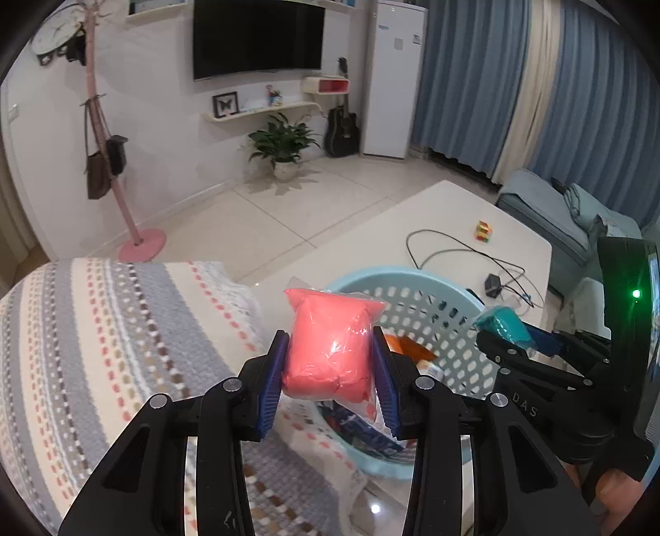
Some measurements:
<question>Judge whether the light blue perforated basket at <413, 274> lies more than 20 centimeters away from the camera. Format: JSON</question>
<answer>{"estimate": true}</answer>
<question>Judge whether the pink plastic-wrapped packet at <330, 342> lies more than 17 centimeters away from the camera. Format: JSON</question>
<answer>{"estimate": false}</answer>
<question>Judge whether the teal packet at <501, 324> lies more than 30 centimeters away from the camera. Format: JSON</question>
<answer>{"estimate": false}</answer>
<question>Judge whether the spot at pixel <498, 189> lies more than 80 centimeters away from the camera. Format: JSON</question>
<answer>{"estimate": true}</answer>
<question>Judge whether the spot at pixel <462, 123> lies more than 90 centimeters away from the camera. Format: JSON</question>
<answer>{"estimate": true}</answer>
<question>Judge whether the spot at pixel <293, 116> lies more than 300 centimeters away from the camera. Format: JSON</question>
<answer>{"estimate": false}</answer>
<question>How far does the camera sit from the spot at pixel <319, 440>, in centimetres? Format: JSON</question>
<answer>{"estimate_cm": 15.4}</answer>
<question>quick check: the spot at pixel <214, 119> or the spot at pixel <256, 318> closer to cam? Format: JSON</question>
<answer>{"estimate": "spot at pixel <256, 318>"}</answer>
